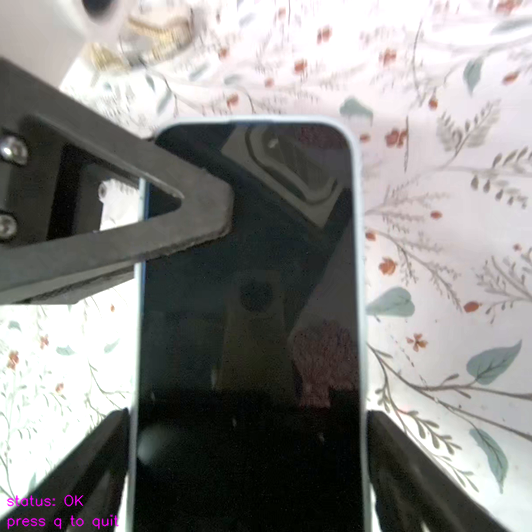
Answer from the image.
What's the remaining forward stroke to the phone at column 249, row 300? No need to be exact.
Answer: 2 centimeters
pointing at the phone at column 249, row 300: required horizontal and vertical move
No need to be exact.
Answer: Right by 0 centimeters; up by 3 centimeters
